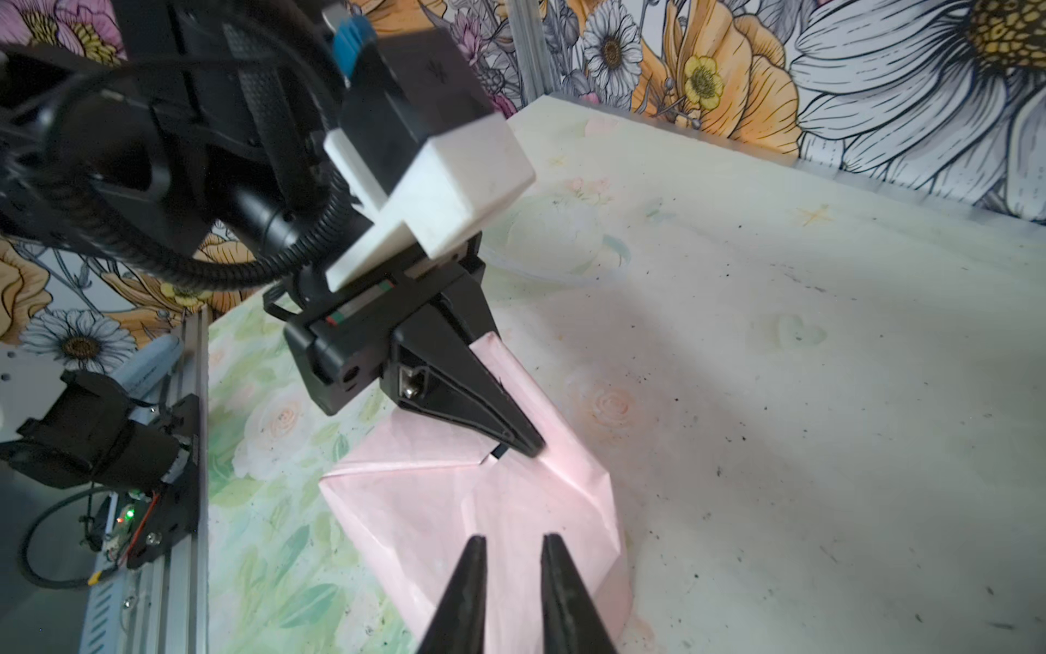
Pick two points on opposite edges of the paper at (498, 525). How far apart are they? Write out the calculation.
Real span ≈ 9.8 cm
Opposite edges: (396, 607), (590, 453)
Span in pixels = sqrt((590 - 396)^2 + (607 - 453)^2) = 248 px
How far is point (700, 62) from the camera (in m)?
0.46
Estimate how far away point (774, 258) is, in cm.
34.2
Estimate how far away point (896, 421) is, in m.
0.24
